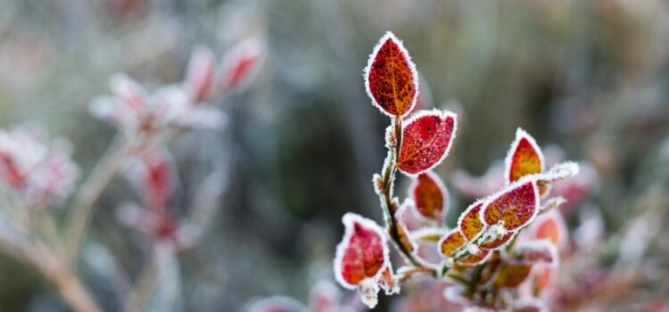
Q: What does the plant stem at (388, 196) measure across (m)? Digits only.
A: 0.002
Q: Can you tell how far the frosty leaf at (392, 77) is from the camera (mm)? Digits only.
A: 212
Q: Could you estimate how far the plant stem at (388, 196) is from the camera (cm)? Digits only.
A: 21.1
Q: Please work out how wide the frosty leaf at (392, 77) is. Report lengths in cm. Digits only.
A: 1.2
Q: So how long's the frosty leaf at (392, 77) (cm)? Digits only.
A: 1.8
